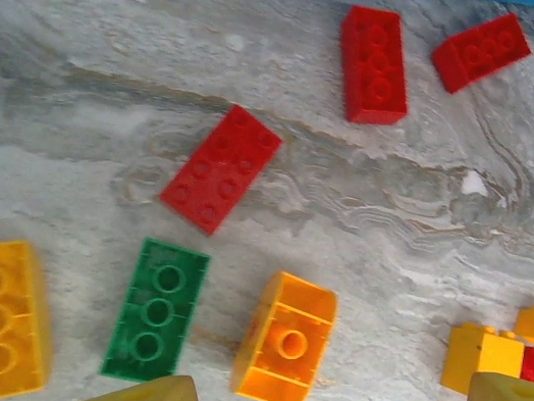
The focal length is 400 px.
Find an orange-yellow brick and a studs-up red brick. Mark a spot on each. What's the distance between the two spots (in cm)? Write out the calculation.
Orange-yellow brick: pixel (21, 331), depth ≈ 17.0 cm
Studs-up red brick: pixel (214, 179), depth ≈ 20.2 cm
Difference across the image ≈ 10.2 cm
Depth difference = 20.2 − 17.0 = 3.2 cm
Total distance = √(difference across the image² + depth difference²) = √(10.2² + 3.2²) = 10.7 cm
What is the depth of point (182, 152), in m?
0.21
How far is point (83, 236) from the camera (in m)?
0.20
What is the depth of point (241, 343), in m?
0.22
